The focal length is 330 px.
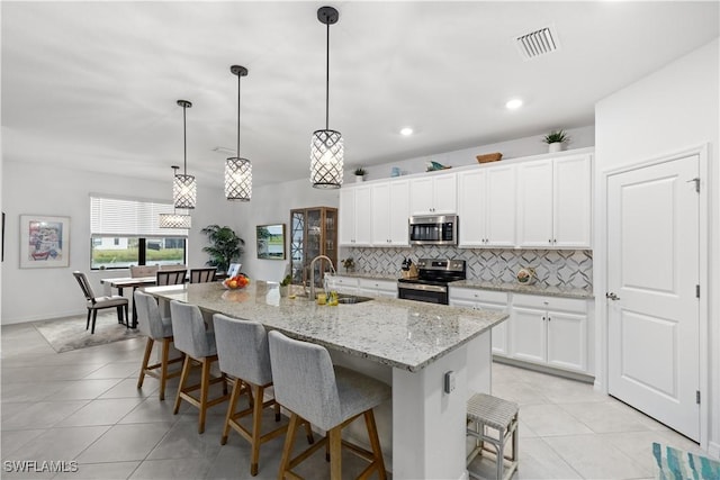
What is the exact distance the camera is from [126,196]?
22.0 feet

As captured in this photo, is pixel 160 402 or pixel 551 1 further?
pixel 160 402

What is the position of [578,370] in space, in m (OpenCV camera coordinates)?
(2.17, 1.30, 3.30)

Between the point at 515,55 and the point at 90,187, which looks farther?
the point at 90,187

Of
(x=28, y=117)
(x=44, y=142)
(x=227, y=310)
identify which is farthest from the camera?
(x=44, y=142)

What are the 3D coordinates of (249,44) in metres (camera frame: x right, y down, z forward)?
(-0.76, -1.34, 2.28)

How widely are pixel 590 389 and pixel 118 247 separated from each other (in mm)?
7973

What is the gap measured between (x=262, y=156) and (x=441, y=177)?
109 inches

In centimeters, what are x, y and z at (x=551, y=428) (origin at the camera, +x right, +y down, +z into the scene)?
(144, 142, 249)

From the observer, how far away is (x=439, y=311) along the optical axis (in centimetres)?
234

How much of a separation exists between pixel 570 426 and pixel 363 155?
408cm

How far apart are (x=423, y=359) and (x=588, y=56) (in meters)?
2.52

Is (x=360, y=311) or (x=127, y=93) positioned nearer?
(x=360, y=311)

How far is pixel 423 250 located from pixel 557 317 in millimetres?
2038

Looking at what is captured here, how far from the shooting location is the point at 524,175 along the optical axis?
3.83m

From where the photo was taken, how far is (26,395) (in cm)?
300

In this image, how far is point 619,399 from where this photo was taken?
294 centimetres

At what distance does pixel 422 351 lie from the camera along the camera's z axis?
1.46 metres

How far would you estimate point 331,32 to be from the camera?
2158 mm

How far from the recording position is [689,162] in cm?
238

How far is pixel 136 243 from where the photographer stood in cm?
691

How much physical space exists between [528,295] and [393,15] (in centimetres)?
300

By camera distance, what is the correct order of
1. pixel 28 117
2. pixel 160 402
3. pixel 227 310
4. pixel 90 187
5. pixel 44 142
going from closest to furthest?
1. pixel 227 310
2. pixel 160 402
3. pixel 28 117
4. pixel 44 142
5. pixel 90 187
